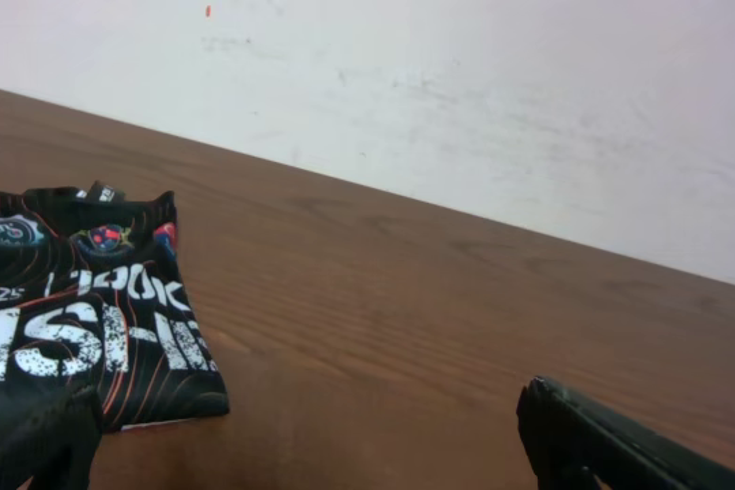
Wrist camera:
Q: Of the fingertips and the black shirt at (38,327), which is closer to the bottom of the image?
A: The fingertips.
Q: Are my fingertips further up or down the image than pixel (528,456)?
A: Up.
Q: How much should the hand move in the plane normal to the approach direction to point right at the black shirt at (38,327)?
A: 6.0 in left, 3.0 in down.
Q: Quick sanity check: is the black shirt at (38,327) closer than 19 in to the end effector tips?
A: Yep.
